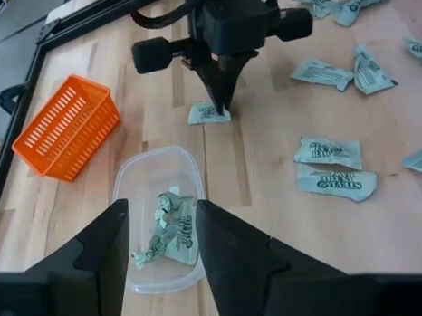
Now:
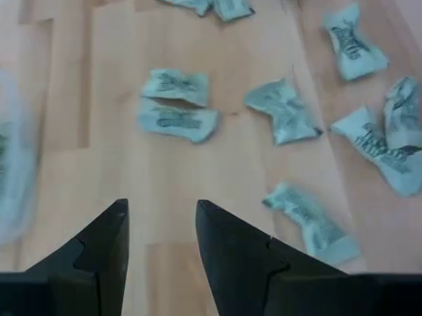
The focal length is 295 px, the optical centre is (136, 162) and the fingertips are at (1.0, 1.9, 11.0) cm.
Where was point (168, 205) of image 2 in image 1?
[339, 259]
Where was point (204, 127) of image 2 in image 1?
[364, 187]
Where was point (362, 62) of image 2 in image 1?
out of view
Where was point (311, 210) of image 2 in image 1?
out of view
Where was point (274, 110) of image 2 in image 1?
out of view
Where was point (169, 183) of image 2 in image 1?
[337, 238]
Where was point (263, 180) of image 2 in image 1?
out of view
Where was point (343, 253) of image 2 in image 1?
out of view
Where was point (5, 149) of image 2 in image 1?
[181, 206]
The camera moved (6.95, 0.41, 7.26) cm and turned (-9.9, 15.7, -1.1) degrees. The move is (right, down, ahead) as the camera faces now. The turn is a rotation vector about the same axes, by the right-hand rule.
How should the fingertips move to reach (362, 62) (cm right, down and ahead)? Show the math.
Match in image 1: out of view, so can't triangulate
Depth: about 20.5 cm
Right of the camera: about 15.9 cm
Down from the camera: about -7.0 cm
Offset = (right, down, depth) - fingertips = (15.9, -7.0, 20.5) - (1.0, 1.9, 11.0) = (14.9, -8.9, 9.5) cm
Between the fingers? no
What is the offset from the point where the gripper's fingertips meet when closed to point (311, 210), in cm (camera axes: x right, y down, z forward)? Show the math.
Match in image 1: out of view, so can't triangulate
Depth: about 18.6 cm
Right of the camera = (x - centre x) * depth / focal length = (311 - 136) * 18.6 / 295 = 11.0 cm
Down from the camera = (y - centre y) * depth / focal length = (210 - 162) * 18.6 / 295 = 3.0 cm
Offset = (right, down, depth) - fingertips = (11.0, 3.0, 18.6) - (1.0, 1.9, 11.0) = (10.0, 1.1, 7.6) cm
Between the fingers? no
